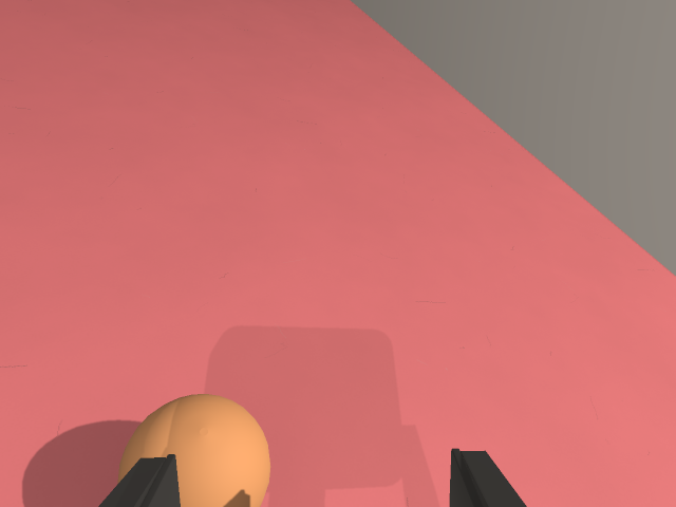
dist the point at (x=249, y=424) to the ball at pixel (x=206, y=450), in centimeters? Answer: 1.7 cm
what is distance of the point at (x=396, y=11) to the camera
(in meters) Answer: 0.892 m
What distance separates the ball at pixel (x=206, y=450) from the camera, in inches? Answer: 5.1 in
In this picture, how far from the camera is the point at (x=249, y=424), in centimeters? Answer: 14.4 cm
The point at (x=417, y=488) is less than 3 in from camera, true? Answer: no
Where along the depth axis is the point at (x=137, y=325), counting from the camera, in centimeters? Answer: 20.5 cm
